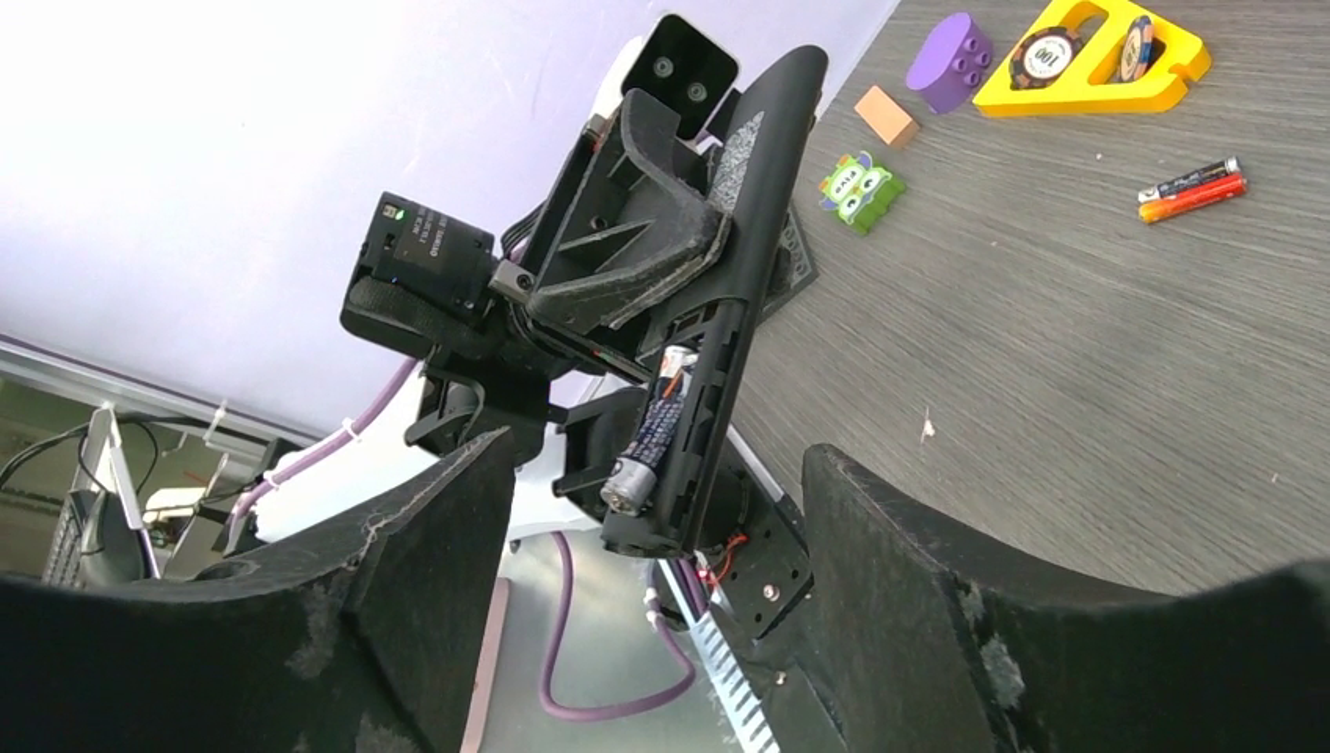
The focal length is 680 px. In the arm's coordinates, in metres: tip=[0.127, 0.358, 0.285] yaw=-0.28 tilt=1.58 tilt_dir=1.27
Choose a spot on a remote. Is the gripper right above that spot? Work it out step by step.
Remote: pixel (755, 206)
Where the gripper would land: (673, 463)
Gap right in the picture ≈ 0.032 m
Gap up in the picture ≈ 0.063 m
Picture right, in the arm's axes = (cos(yaw), sin(yaw)) = (cos(-0.28), sin(-0.28)) = (0.961, -0.276)
Picture up, in the arm's axes = (-sin(yaw), cos(yaw)) = (0.276, 0.961)
Move = gap right * picture right + gap up * picture up = 0.032 * (0.961, -0.276) + 0.063 * (0.276, 0.961) = (0.048, 0.052) m
Goal = tip + move = (0.127, 0.358) + (0.048, 0.052) = (0.175, 0.410) m
Distance to move = sqrt(0.048^2 + 0.052^2) = 0.071 m
Lined up (within 0.02 m)? 0.071 >= 0.02, so no
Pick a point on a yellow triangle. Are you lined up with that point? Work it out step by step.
Yellow triangle: pixel (1090, 54)
Where the gripper would land: (673, 463)
Gap right in the picture ≈ 0.122 m
Gap up in the picture ≈ 0.333 m
Picture right, in the arm's axes = (cos(yaw), sin(yaw)) = (cos(-0.28), sin(-0.28)) = (0.961, -0.276)
Picture up, in the arm's axes = (-sin(yaw), cos(yaw)) = (0.276, 0.961)
Move = gap right * picture right + gap up * picture up = 0.122 * (0.961, -0.276) + 0.333 * (0.276, 0.961) = (0.209, 0.286) m
Goal = tip + move = (0.127, 0.358) + (0.209, 0.286) = (0.336, 0.644) m
Distance to move = sqrt(0.209^2 + 0.286^2) = 0.354 m
Lined up (within 0.02 m)? 0.354 >= 0.02, so no
